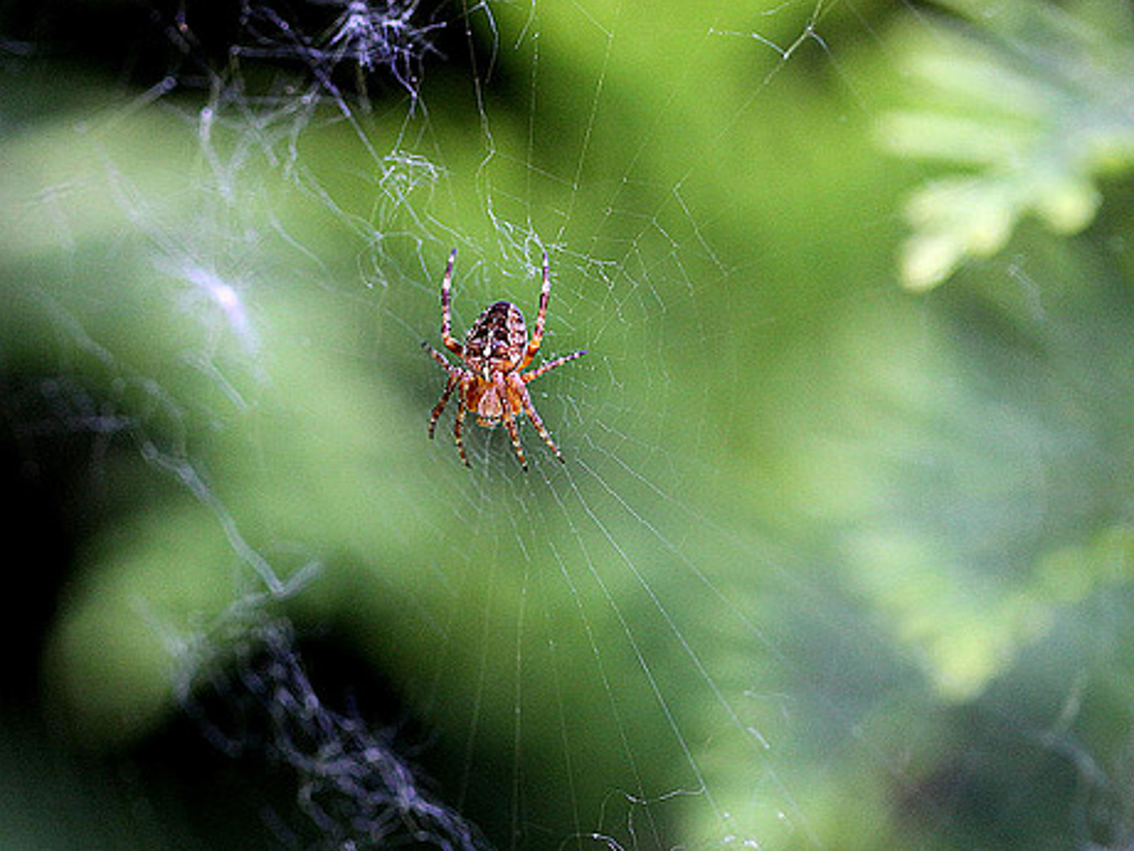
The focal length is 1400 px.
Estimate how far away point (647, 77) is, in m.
0.094
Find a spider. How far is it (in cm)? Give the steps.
Pixel: (494, 368)
Edges: (454, 250), (472, 464)
Size in the image = √((472 − 454)² + (464 − 250)²) = 215 px
Real size ≈ 2.1 cm
Depth = focal length × real size ÷ size in the image = 1400 × 2.1 ÷ 215 = 13.7 cm
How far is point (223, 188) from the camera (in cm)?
12.1
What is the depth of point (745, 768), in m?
0.088
